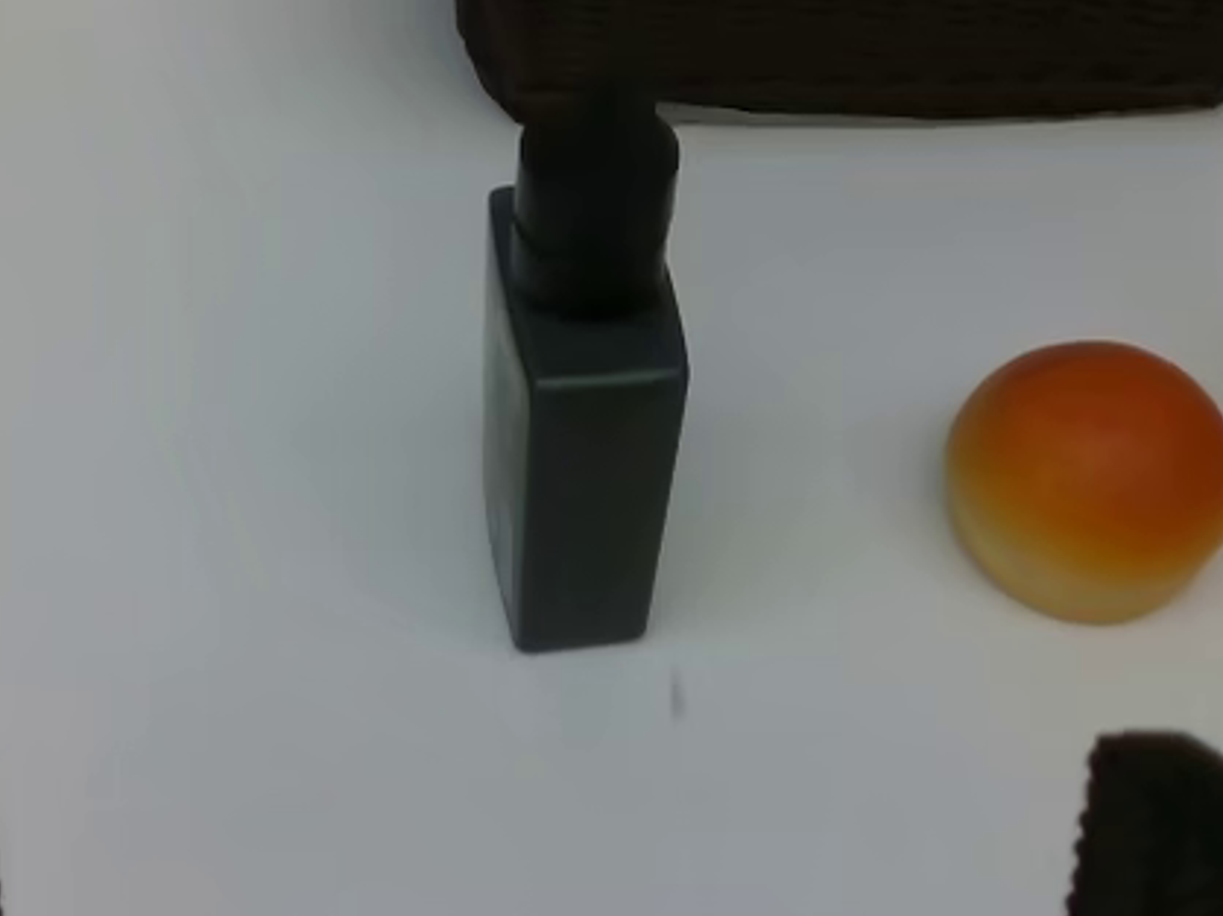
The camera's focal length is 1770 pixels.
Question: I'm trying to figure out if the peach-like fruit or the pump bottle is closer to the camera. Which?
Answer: The pump bottle.

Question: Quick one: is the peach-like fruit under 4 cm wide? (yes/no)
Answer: No.

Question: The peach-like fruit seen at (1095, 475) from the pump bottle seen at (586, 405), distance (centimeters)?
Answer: 14 cm.

